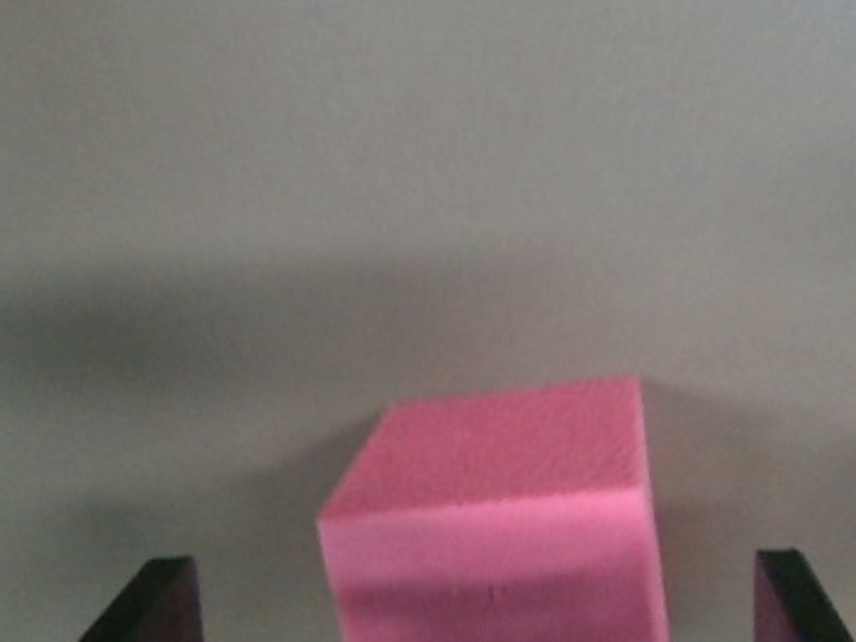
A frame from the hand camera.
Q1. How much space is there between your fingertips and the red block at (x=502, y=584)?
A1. 0.3 in

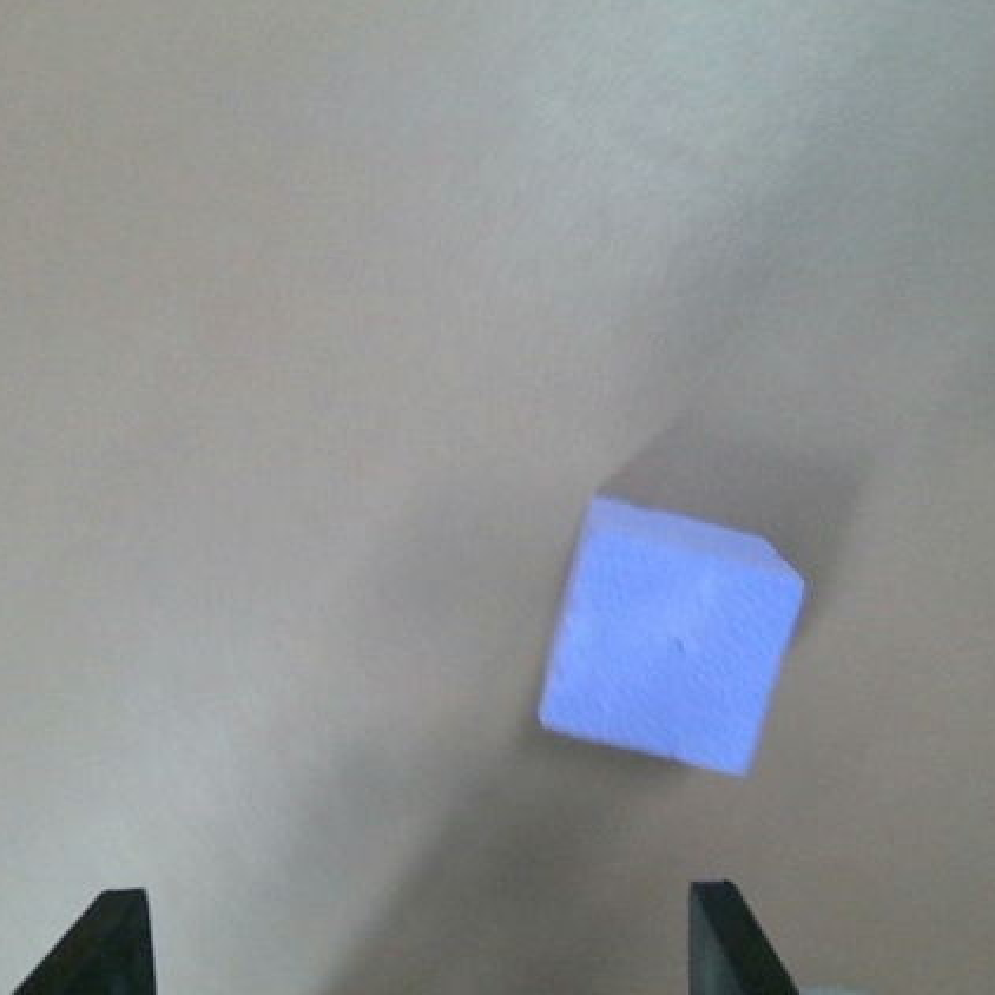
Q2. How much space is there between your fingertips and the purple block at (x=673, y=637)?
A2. 4.3 in

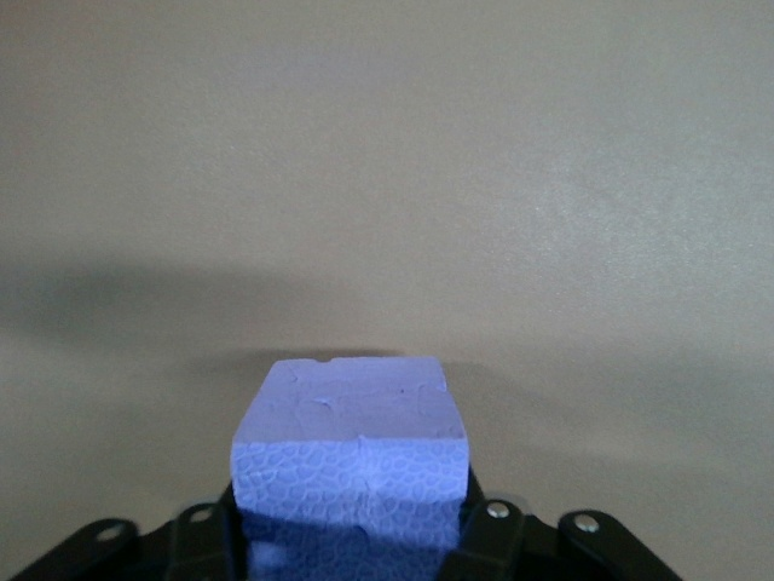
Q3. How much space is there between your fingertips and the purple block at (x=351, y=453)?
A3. 2.2 in

